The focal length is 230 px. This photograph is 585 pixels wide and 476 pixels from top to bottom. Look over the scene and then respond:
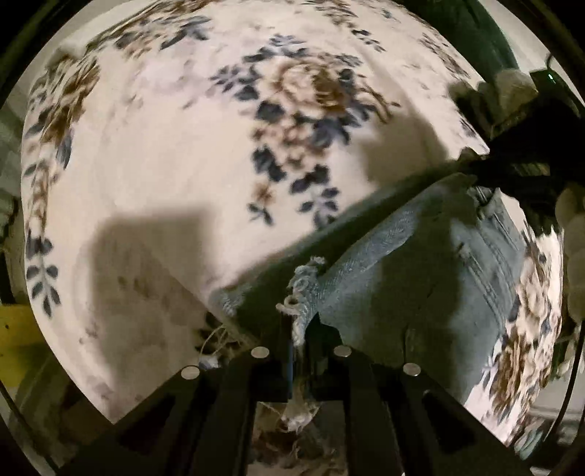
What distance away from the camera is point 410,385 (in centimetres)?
6.1

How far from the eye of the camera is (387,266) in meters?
0.147

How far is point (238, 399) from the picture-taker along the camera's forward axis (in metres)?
0.059

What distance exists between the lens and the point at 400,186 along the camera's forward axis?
178 mm

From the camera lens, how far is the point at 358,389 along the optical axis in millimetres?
64

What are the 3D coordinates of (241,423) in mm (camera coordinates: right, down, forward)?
(-16, 50, 49)

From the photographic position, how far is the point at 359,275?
0.453ft

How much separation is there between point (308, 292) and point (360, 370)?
0.055m

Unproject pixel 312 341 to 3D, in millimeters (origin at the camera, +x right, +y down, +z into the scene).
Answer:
(6, 41, 95)

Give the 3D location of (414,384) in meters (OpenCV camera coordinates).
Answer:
(0.040, 0.047, 0.061)

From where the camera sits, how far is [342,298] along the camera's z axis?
13.8 cm

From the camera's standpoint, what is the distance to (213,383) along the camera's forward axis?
7.0 centimetres

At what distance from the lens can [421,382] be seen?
61 mm

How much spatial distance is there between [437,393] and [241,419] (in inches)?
2.51
